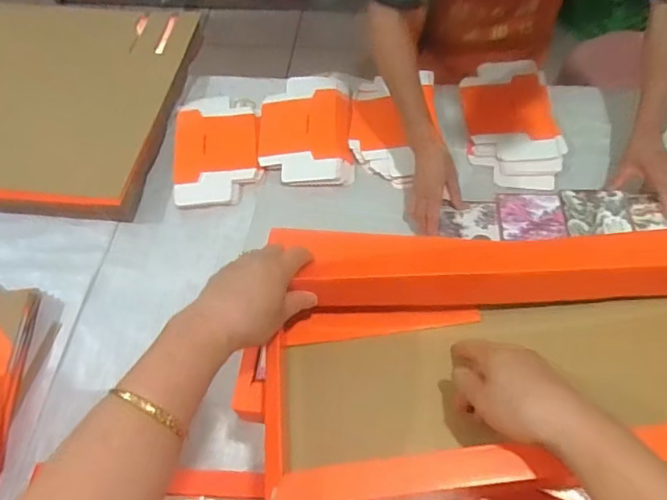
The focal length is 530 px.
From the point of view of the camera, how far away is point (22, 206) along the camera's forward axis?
3.012 feet

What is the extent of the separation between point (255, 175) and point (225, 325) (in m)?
0.543

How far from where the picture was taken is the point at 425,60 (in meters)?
1.068

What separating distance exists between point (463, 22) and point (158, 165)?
626mm

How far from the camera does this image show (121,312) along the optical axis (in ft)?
2.656

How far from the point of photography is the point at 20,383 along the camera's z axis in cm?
74.9

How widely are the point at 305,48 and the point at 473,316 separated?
6.209 feet

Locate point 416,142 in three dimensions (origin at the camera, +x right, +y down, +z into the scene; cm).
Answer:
(12.1, -15.7, 76.9)

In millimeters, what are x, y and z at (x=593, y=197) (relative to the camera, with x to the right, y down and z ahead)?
(390, -79, 792)

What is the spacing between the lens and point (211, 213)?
0.889 meters

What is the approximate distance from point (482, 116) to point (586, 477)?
725 mm

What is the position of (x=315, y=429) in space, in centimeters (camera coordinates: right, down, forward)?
(-1.6, 16.5, 48.4)

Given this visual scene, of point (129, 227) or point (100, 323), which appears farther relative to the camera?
point (129, 227)

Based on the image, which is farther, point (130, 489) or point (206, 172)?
point (206, 172)

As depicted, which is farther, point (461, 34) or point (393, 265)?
point (461, 34)

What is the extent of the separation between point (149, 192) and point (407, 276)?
21.61 inches

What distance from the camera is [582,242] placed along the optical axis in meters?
0.549

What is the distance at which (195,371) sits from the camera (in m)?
0.373

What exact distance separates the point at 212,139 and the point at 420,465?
69.3 cm

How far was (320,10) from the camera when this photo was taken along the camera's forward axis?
2145 millimetres

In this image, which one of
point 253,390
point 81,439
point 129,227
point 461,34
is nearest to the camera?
point 81,439

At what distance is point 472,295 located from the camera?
0.541 metres

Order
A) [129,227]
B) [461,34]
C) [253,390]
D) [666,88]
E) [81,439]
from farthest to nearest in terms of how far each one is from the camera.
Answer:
[461,34]
[129,227]
[666,88]
[253,390]
[81,439]
